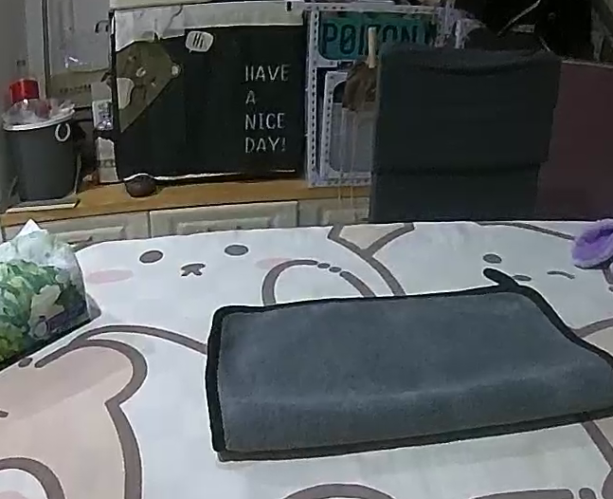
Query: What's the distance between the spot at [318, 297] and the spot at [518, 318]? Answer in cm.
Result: 17.8 centimeters
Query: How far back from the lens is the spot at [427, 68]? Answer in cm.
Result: 131.5 centimeters
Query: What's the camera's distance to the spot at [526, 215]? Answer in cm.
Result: 149.9 centimeters
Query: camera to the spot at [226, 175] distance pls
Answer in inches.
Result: 91.9 inches
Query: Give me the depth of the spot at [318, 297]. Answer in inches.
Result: 25.1 inches
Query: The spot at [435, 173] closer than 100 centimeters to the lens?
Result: no
